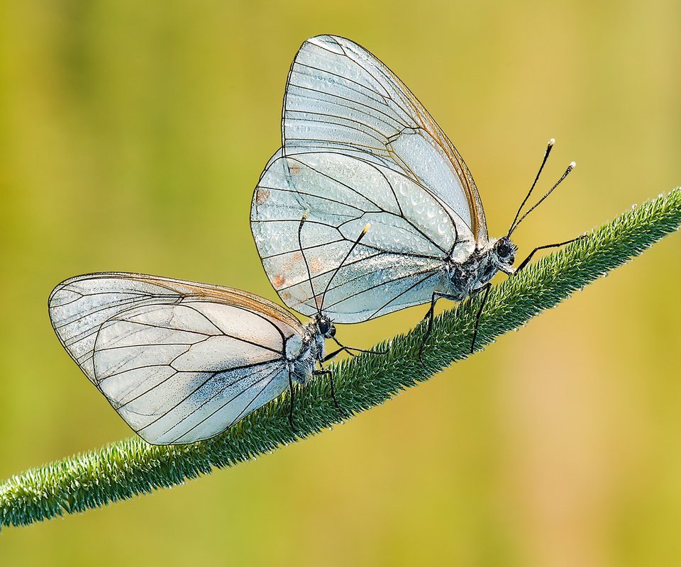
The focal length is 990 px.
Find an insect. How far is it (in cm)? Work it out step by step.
Pixel: (375, 186)
Endpoints: (293, 64), (472, 347)
Apparent span = √((472 - 293)² + (347 - 64)²) = 335 px
Actual span ≈ 4.1 cm
Distance = focal length · actual span / apparent span = 990 · 4.1 / 335 = 12.1 cm
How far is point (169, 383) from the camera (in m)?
0.11
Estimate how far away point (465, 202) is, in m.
0.12
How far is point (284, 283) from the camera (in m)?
0.12
